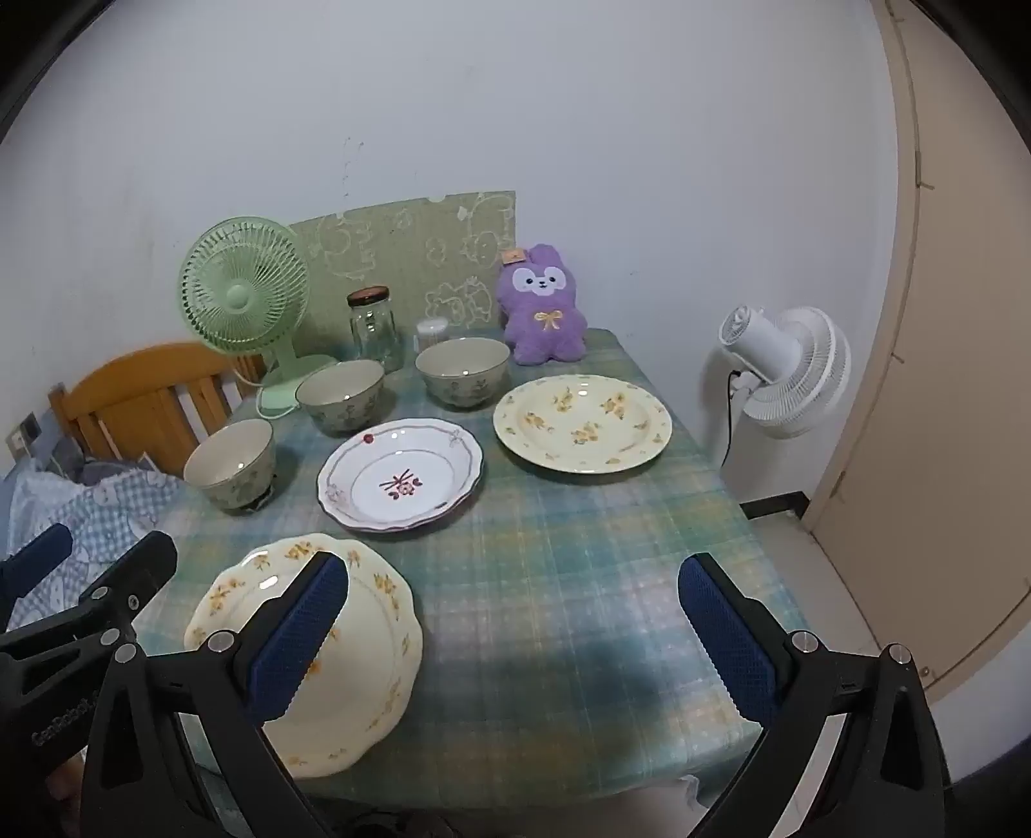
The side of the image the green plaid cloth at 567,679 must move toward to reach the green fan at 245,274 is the left.
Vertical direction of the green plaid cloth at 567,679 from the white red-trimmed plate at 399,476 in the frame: down
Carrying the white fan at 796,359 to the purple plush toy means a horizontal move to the left in the frame.
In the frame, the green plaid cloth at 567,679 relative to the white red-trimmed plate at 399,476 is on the right.
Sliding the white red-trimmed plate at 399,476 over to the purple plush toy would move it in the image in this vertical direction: up.
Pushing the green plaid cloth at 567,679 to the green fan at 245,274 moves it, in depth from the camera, farther
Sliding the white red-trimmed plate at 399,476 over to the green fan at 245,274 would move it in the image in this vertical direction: up.
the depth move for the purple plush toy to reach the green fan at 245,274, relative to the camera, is closer
